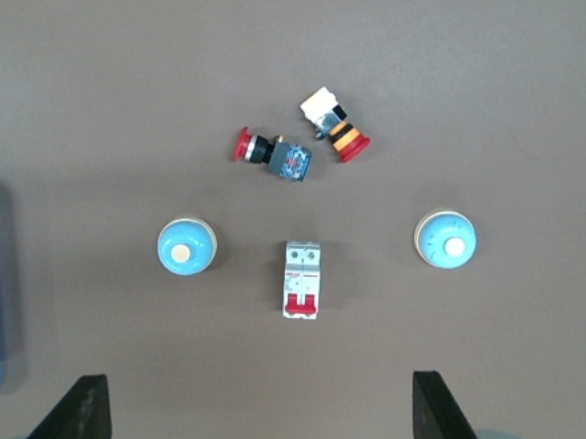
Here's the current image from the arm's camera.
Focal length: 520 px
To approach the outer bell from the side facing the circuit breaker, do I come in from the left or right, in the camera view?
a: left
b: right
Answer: a
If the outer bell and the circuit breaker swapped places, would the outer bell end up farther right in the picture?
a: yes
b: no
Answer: b
